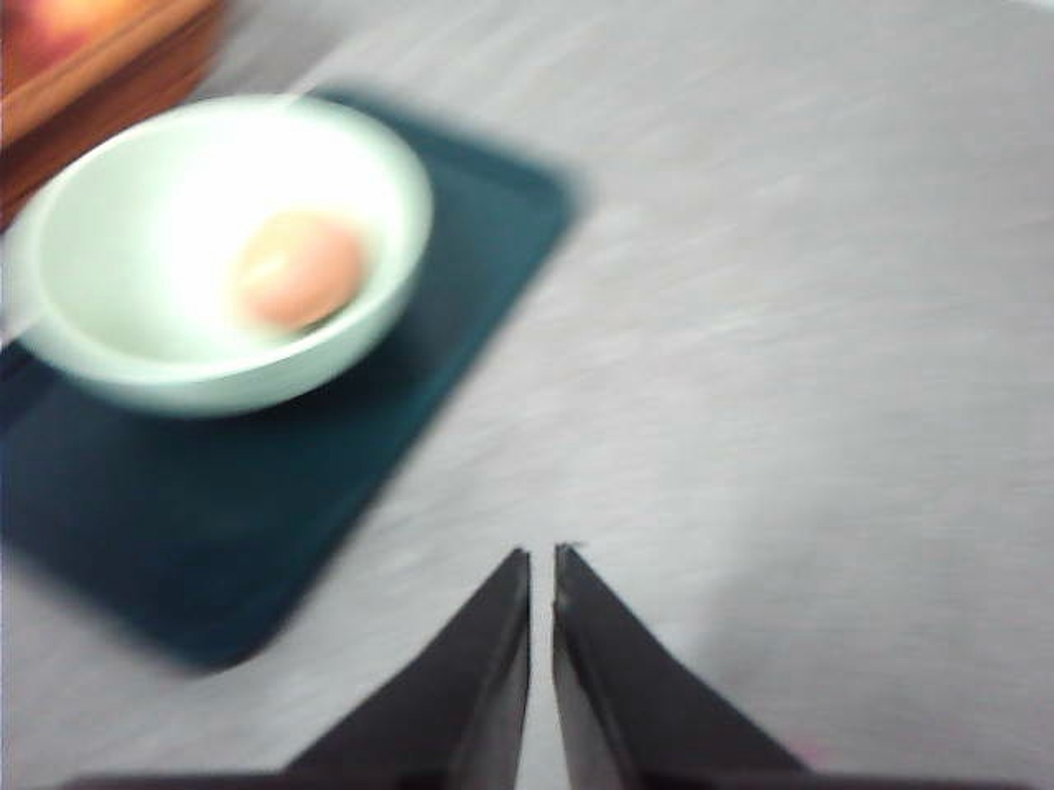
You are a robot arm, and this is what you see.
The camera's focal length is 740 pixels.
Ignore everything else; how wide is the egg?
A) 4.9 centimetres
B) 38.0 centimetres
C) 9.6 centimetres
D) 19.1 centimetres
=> A) 4.9 centimetres
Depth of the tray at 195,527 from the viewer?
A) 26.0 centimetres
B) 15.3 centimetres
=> A) 26.0 centimetres
